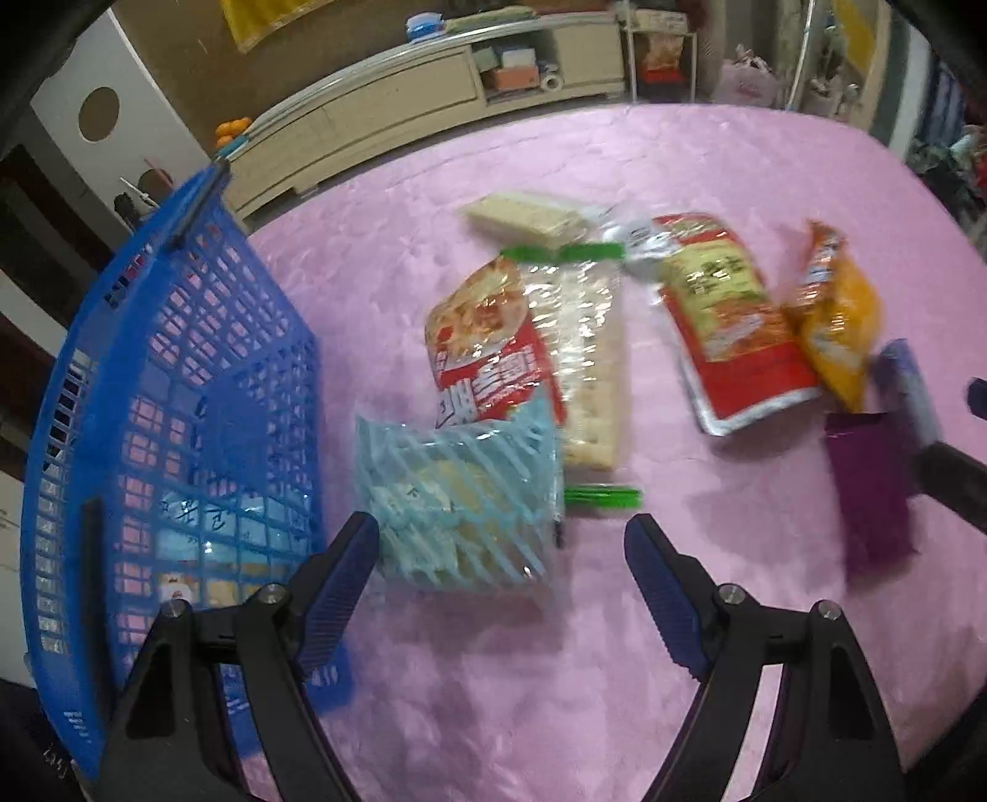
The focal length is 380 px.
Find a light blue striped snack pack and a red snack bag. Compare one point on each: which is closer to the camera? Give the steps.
Light blue striped snack pack: pixel (460, 503), depth ~ 11.3 cm
Red snack bag: pixel (488, 346), depth ~ 15.5 cm
Depths: 11.3 < 15.5
Closer to the camera: light blue striped snack pack
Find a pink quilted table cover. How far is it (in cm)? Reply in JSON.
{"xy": [494, 679], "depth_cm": 11.4}
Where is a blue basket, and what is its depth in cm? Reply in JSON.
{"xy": [173, 401], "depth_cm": 6.9}
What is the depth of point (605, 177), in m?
0.212
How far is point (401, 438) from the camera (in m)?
0.126
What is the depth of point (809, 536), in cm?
10.7
